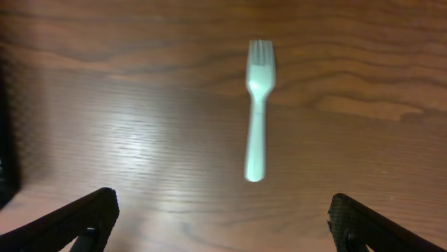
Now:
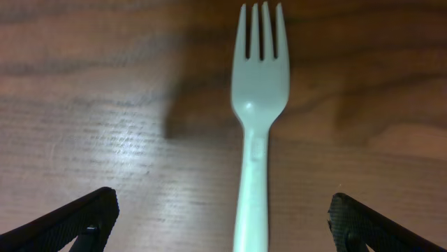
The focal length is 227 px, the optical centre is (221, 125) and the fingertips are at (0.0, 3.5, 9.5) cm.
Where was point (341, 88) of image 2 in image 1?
[299, 78]
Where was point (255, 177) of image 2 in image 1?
[258, 123]
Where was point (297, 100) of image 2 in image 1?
[279, 84]
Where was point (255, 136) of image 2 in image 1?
[258, 100]
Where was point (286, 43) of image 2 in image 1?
[273, 58]
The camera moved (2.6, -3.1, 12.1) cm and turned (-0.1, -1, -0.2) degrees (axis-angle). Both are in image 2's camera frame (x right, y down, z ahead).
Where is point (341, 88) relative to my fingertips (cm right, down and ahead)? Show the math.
Same point in image 1: (299, 78)
Lens distortion: small
Corrected for the turn = (299, 78) rotated by (0.1, 1, 0.2) degrees = (304, 78)
Shift in x = 304 - 341 = -37 px
Pixels from centre = 304 - 221 = 83 px
Depth = (focal length × move right - pixels from centre × move ahead) / shift = (227 × 2.6 - 83 × 12.1) / (-37) = (590.2 - 1004.3) / (-37) = -414.1 / (-37) = 11.2 cm
Right of the camera = (x - centre x) × depth / focal length = (341 - 221) × 11.2 / 227 = 5.9 cm
Down from the camera = (y - centre y) × depth / focal length = (88 - 125) × 11.2 / 227 = -1.8 cm
Offset = (right, down, depth) - fingertips = (5.9, -1.8, 11.2) - (0.0, 3.5, 9.5) = (5.9, -5.3, 1.7) cm
Is that point where the fingertips would close? no
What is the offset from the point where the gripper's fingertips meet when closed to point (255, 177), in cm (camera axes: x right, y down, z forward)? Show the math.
Same point in image 1: (258, 123)
Lens distortion: small
Corrected for the turn = (258, 123) rotated by (0.1, 1, 0.2) degrees = (262, 123)
Shift in y = 123 - 177 = -54 px
Pixels from centre = 123 - 125 = -2 px
Depth = (focal length × move down - pixels from centre × move ahead) / shift = (227 × (-3.1) - (-2) × 12.1) / (-54) = (-703.7 - (-24.2)) / (-54) = -679.5 / (-54) = 12.6 cm
Right of the camera = (x - centre x) × depth / focal length = (255 - 221) × 12.6 / 227 = 1.9 cm
Down from the camera = (y - centre y) × depth / focal length = (177 - 125) × 12.6 / 227 = 2.9 cm
Offset = (right, down, depth) - fingertips = (1.9, 2.9, 12.6) - (0.0, 3.5, 9.5) = (1.9, -0.6, 3.1) cm
Is that point where the fingertips would close? no
